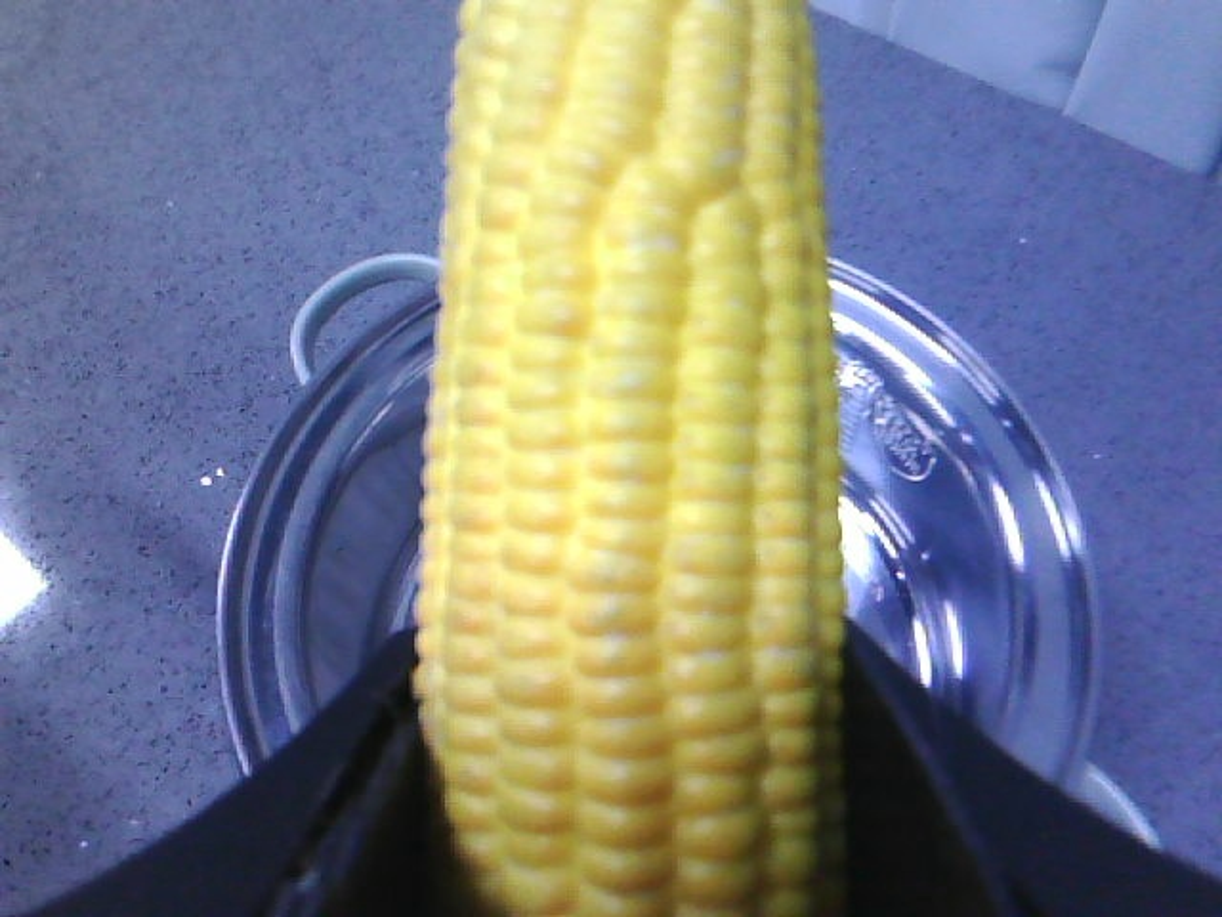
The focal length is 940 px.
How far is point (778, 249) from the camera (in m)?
0.091
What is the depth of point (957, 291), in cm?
47.9
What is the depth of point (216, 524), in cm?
42.5
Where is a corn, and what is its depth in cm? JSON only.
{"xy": [631, 610], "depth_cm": 8.2}
